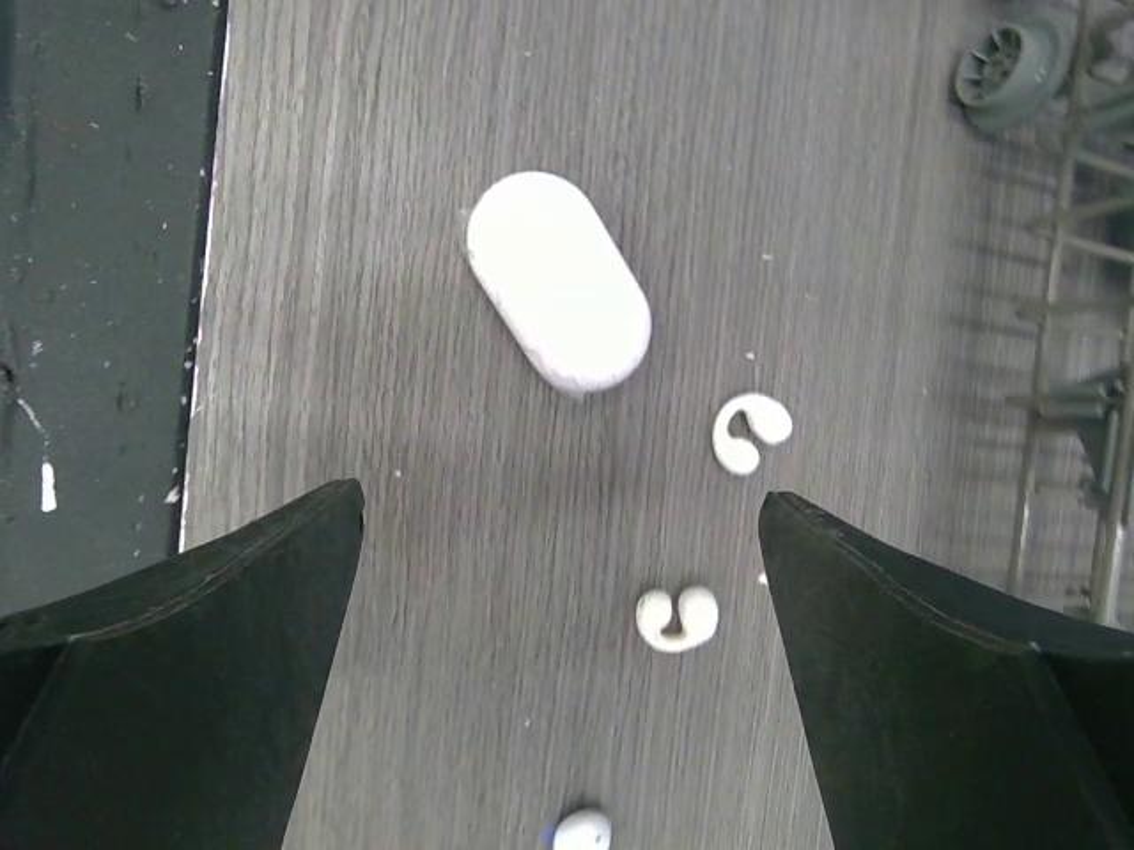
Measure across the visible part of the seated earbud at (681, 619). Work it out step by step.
Physical span ≈ 2.8 cm
Edges: (636, 624), (718, 616)
Span in pixels = √((718 - 636)² + (624 - 616)²) = 82 px
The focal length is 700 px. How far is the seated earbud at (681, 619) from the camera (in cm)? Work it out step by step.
Depth = focal length · physical span / span in pixels = 700 · 2.8 / 82 = 23.9 cm
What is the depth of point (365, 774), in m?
0.211
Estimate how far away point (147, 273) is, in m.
0.184
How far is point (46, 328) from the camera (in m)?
0.178
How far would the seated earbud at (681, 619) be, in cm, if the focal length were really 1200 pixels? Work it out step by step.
Depth = focal length · physical span / span in pixels = 1200 · 2.8 / 82 = 41.0 cm
